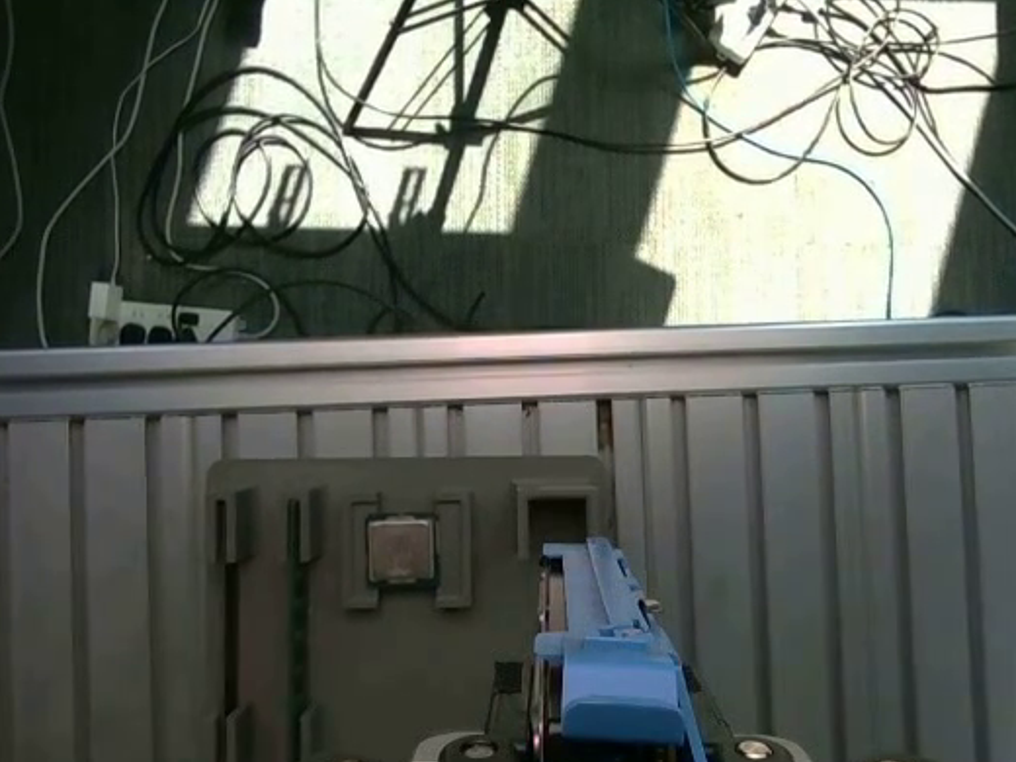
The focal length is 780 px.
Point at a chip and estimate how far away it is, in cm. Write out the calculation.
Location: (397, 550)
Edge pixels: (401, 516), (401, 585)
Size in pixels = 585 - 516 = 69 px
Actual size ~ 3.4 cm
Distance from the camera = focal length * actual size / size in pixels = 780 * 3.4 / 69 = 38.4 cm
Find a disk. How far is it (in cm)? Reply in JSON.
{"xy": [600, 667], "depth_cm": 12.1}
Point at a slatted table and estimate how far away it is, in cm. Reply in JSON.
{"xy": [868, 559], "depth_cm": 42.2}
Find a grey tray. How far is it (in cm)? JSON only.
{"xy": [415, 686], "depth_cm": 39.5}
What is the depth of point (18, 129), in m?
1.26
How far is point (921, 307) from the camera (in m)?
1.31
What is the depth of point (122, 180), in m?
1.26
